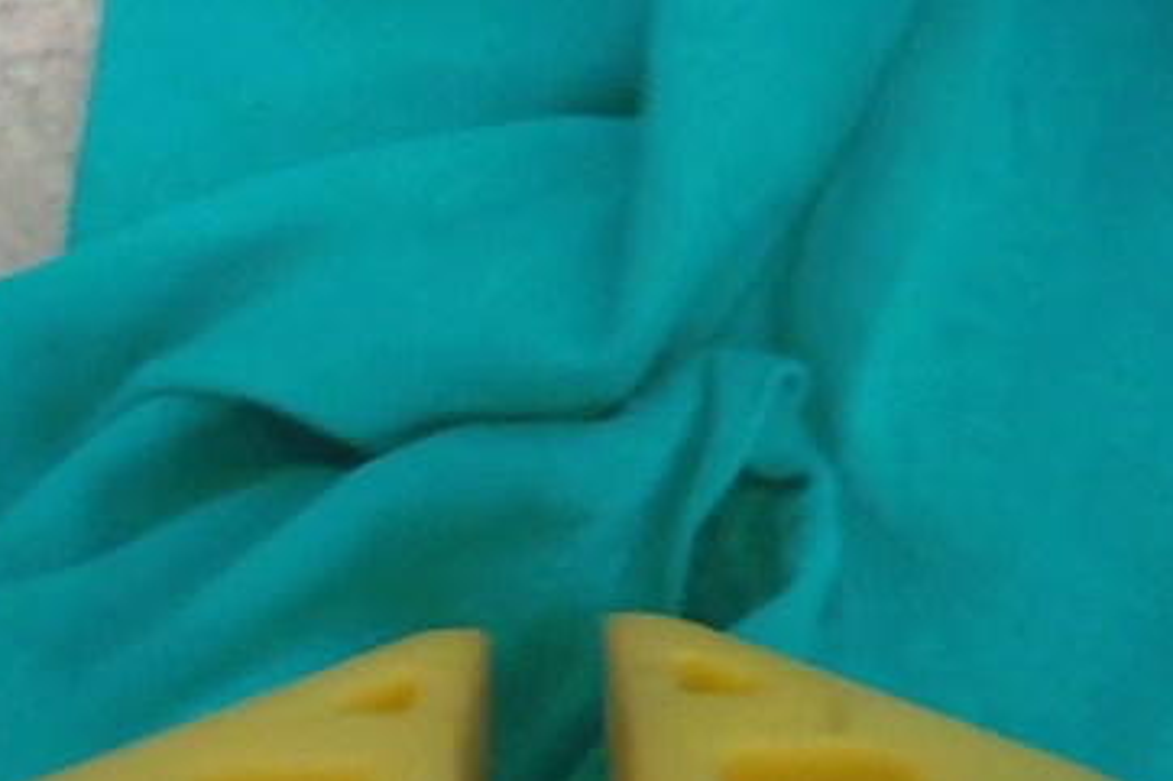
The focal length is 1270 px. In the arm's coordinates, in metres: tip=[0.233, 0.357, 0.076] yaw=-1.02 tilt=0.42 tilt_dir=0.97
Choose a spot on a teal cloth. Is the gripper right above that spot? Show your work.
Teal cloth: pixel (831, 98)
Going straight down, the gripper lands at: (574, 624)
Offset right in the image ~ 0.022 m
Offset up in the image ~ 0.043 m
Image right, in the arm's axes = (cos(yaw), sin(yaw)) = (cos(-1.02), sin(-1.02)) = (0.523, -0.852)
Image up, in the arm's axes = (-sin(yaw), cos(yaw)) = (0.852, 0.523)
Move = offset right * image right + offset up * image up = 0.022 * (0.523, -0.852) + 0.043 * (0.852, 0.523) = (0.048, 0.004) m
New position = tip + move = (0.233, 0.357) + (0.048, 0.004) = (0.281, 0.361) m
Length of the move = sqrt(0.048**2 + 0.004**2) = 0.048 m
Lined up (within 0.02 m)? 0.048 >= 0.02, so no
